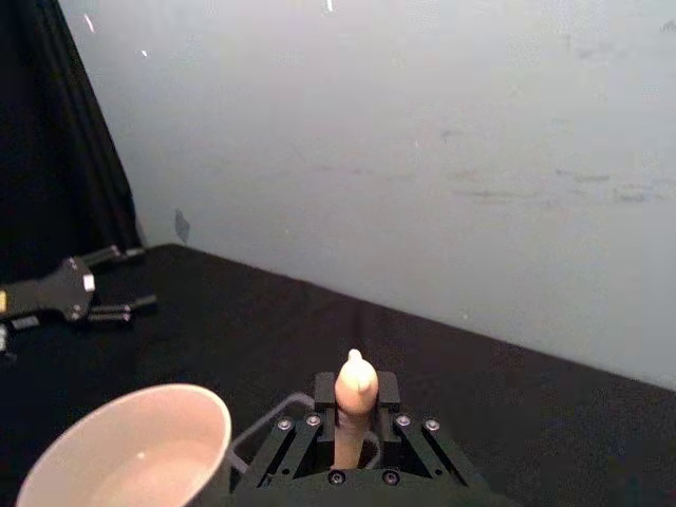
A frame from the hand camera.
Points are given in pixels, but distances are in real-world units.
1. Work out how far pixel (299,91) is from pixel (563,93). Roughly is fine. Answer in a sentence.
The segment joining pixel (299,91) and pixel (563,93) has a length of 303 millimeters.
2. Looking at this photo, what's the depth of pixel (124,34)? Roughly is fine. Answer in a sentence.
Pixel (124,34) sits 735 millimeters from the camera.
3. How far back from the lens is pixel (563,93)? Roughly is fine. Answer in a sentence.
In this image, the depth of pixel (563,93) is roughly 333 millimeters.
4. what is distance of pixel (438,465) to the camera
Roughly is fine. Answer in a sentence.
The camera sees pixel (438,465) at a depth of 116 millimeters.
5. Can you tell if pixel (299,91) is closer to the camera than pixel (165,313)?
Yep
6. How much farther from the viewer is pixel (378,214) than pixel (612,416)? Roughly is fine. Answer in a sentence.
Subtracting the depth of pixel (612,416) from that of pixel (378,214) gives 168 millimeters.
